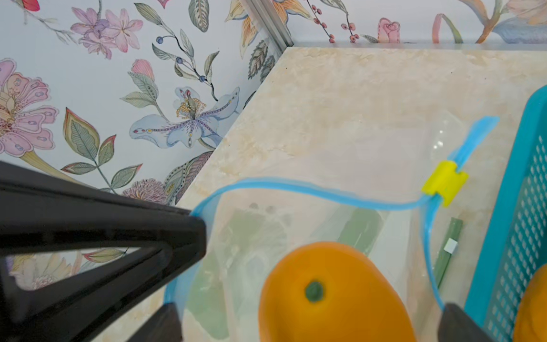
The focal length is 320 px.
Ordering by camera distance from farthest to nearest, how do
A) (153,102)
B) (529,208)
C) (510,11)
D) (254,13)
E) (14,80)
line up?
(254,13)
(153,102)
(14,80)
(510,11)
(529,208)

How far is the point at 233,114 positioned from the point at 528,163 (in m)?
0.586

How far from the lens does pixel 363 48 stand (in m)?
0.578

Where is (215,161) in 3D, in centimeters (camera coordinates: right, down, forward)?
(-10.7, -2.1, 63.6)

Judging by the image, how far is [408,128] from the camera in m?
0.439

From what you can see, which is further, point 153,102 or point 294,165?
point 153,102

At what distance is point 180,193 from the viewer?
2.274 ft

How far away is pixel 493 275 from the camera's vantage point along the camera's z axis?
21.9 centimetres

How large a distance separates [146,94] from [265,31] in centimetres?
30.4

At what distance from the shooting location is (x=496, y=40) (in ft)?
1.451

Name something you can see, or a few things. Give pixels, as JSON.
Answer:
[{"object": "orange mango", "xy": [337, 340]}, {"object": "clear zip-top bag", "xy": [253, 227]}]

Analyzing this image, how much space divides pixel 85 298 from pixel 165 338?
0.039m

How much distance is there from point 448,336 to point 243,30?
707 mm

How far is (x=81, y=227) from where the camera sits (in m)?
0.091

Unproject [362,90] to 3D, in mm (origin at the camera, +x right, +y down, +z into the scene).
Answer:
(154, -130, 524)

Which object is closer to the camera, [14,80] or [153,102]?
[14,80]

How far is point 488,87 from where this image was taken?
1.312ft

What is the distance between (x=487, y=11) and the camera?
417 mm
